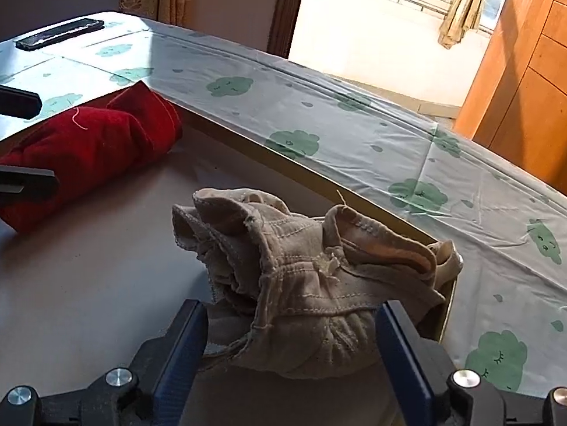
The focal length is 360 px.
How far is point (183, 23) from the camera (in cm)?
90.3
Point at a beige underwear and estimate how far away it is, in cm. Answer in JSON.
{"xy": [314, 285], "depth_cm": 13.3}
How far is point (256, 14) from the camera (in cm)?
93.0
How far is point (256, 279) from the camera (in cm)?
13.2
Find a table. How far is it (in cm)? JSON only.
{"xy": [548, 279], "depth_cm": 23.6}
